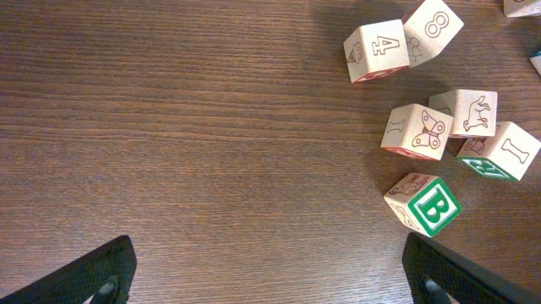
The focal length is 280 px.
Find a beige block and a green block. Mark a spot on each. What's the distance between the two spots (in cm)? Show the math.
Beige block: pixel (433, 24), depth: about 17.6 cm
Green block: pixel (434, 207), depth: about 17.9 cm
Difference across the image: about 11.9 cm
Depth difference = 17.9 - 17.6 = 0.3 cm
Straight-line distance = sqrt(difference across the image^2 + depth difference^2) = sqrt(11.9^2 + 0.3^2) = 11.9 cm
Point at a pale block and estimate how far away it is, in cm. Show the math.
Location: (499, 156)
Edge pixels: (483, 175), (516, 125)
Apparent size = sqrt((516 - 483)^2 + (175 - 125)^2) = 60 px
Real size: about 4.2 cm
Distance = focal length * real size / apparent size = 280 * 4.2 / 60 = 19.6 cm
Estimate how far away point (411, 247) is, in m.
0.091
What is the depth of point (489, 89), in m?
0.216
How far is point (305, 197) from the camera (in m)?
0.202
